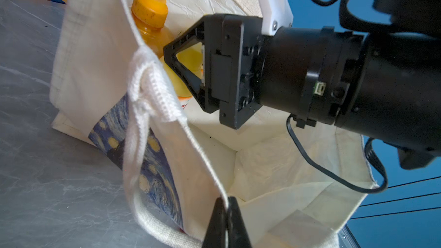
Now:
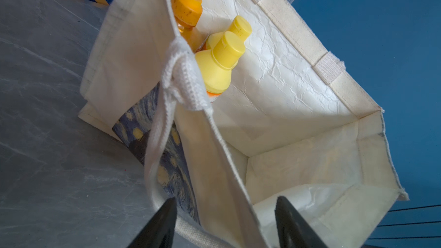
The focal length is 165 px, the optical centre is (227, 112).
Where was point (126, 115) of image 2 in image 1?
[99, 124]
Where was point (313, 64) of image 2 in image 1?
hidden
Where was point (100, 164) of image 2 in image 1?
[80, 174]
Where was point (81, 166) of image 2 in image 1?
[58, 177]
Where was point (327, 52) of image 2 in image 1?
moved
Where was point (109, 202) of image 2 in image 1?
[92, 211]
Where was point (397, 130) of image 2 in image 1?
hidden
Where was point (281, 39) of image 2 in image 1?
hidden
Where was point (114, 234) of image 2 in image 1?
[98, 242]
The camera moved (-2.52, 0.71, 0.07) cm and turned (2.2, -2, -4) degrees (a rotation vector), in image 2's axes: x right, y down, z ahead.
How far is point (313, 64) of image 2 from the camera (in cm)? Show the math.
Match in image 1: hidden, so can't triangulate
Depth by eye ≈ 25.7 cm
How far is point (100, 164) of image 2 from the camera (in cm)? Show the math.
Match in image 1: (80, 174)
Lens distortion: small
With the camera's turn undone = (80, 174) rotated by (-2.2, 2, 4) degrees = (84, 169)
Disparity in x = 84 − 100 = -16 px
Pixels from centre = 84 − 227 = -143 px
Depth = (focal length × move right − pixels from centre × move ahead) ÷ disparity = (165 × (-2.52) − (-143) × 0.07) ÷ (-16) = (-415.8 − (-10.01)) ÷ (-16) = -405.79 ÷ (-16) = 25.4 cm
